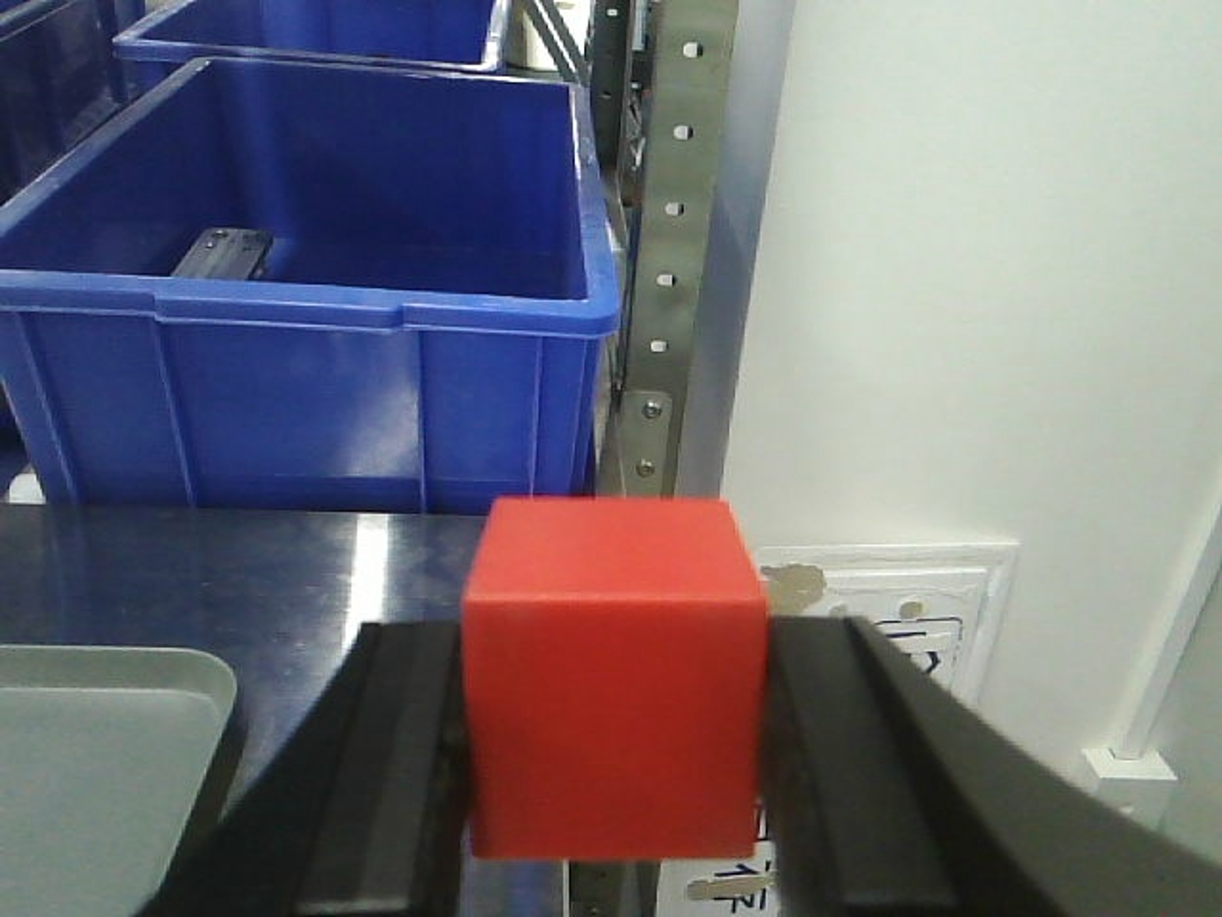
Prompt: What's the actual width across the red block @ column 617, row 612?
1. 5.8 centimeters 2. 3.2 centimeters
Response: 2

